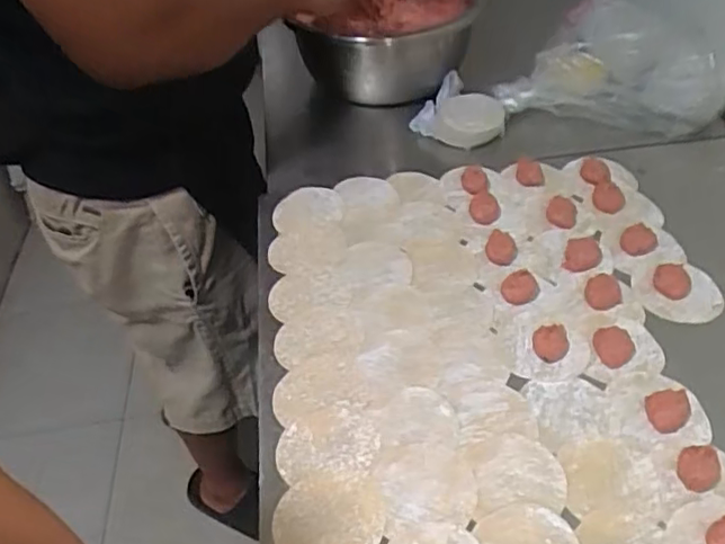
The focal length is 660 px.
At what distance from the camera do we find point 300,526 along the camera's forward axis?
20.25 inches

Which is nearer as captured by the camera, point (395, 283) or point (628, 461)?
point (628, 461)

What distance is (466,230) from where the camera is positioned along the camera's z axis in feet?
2.384

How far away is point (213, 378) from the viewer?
42.21 inches

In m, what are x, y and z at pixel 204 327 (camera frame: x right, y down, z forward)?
(-0.232, 0.081, 0.984)

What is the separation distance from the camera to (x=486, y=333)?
63.4 centimetres

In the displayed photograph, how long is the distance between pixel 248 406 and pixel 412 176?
0.537 metres

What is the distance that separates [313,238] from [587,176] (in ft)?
1.043

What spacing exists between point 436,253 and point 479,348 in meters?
0.132

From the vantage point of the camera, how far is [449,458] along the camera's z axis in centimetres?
54.2

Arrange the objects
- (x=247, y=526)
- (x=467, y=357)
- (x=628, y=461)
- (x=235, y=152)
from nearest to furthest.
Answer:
(x=628, y=461) → (x=467, y=357) → (x=235, y=152) → (x=247, y=526)

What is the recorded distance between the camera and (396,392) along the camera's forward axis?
0.593 m

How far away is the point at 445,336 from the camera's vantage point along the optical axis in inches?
24.91

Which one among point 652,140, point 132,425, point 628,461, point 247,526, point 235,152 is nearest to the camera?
point 628,461

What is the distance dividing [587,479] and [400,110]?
0.589m

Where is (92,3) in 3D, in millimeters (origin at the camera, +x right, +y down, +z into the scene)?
(-300, -299, 747)

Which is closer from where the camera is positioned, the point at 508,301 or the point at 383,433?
the point at 383,433

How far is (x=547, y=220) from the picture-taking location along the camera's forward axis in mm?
726

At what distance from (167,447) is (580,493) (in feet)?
3.774

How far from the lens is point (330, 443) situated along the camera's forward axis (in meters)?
0.561

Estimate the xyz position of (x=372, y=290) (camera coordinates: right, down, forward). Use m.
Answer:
(0.010, 0.019, 0.687)

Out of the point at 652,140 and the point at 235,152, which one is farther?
the point at 235,152

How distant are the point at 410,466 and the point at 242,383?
2.066ft
